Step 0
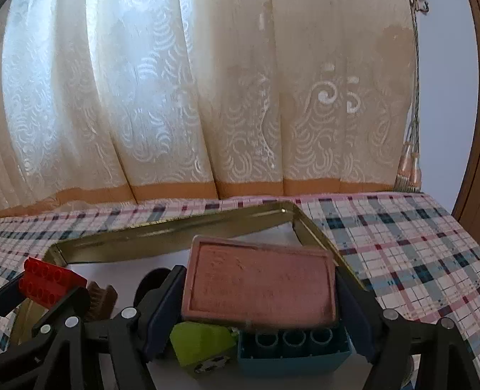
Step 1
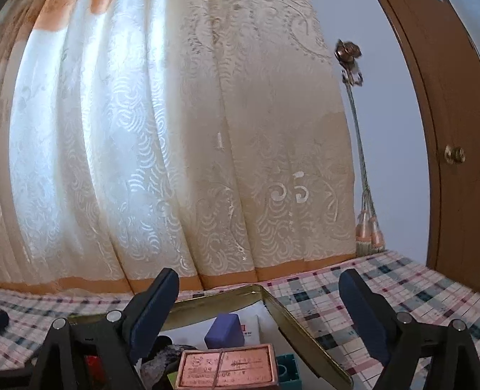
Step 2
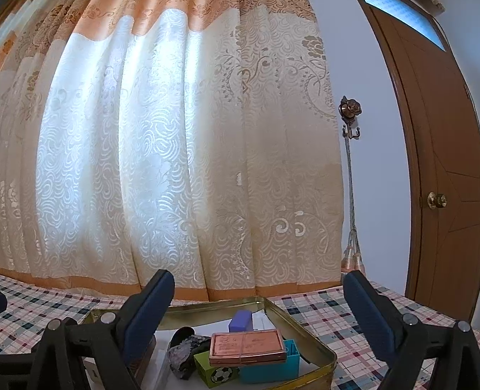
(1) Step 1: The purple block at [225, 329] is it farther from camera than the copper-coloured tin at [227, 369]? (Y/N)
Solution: Y
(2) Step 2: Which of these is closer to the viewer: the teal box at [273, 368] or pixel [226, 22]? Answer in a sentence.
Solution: The teal box at [273, 368] and pixel [226, 22] differ in depth, and the closer of them is the teal box at [273, 368].
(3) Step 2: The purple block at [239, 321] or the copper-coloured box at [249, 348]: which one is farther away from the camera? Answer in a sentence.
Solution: Of the pair the purple block at [239, 321] and the copper-coloured box at [249, 348], the one farther out is the purple block.
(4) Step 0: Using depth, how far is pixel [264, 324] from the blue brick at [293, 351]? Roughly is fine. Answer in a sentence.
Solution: The real-world distance between pixel [264, 324] and the blue brick at [293, 351] is approximately 0.04 m.
